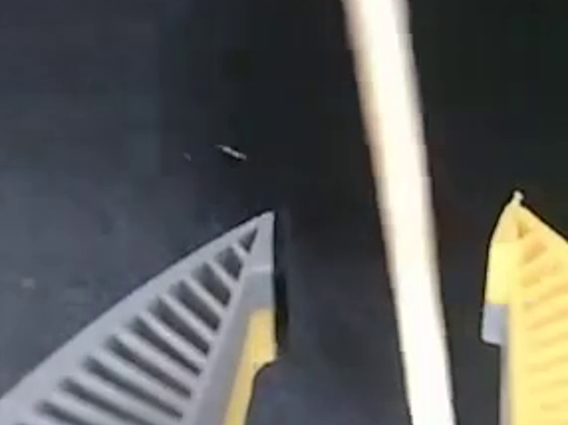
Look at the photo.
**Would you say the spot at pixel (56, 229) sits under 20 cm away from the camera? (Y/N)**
Y.

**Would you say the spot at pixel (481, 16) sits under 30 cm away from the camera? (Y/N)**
Y.

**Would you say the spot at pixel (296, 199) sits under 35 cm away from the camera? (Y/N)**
Y.

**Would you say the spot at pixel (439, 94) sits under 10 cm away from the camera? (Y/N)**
N.

